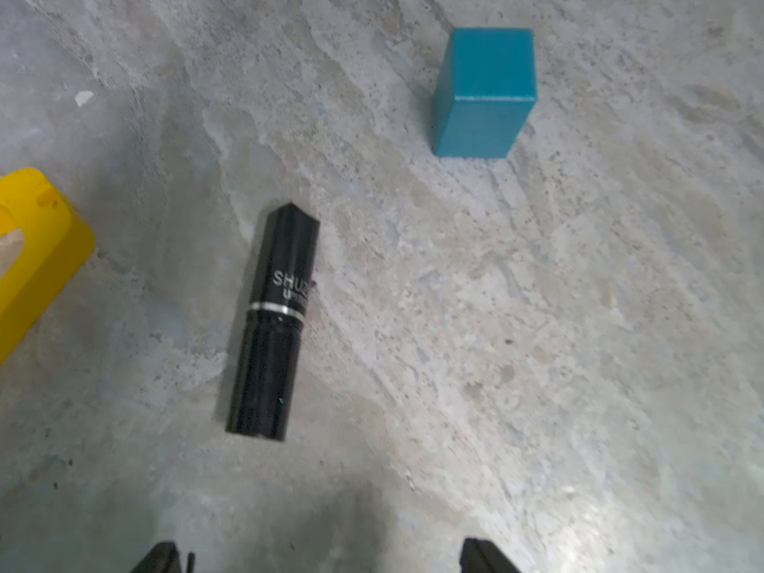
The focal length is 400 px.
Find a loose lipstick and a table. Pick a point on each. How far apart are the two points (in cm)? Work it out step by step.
Loose lipstick: at (271, 323), depth ~ 13.1 cm
Table: at (623, 341), depth ~ 14.3 cm
Gap across the image ~ 12.5 cm
Depth gap = 14.3 - 13.1 = 1.2 cm
Straight-line distance = sqrt(gap across the image**2 + depth gap**2) = sqrt(12.5**2 + 1.2**2) = 12.6 cm
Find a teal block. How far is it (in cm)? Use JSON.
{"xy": [485, 91], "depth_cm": 13.8}
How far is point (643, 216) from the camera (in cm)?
15.5
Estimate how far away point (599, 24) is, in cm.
17.8
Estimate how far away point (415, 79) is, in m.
0.175
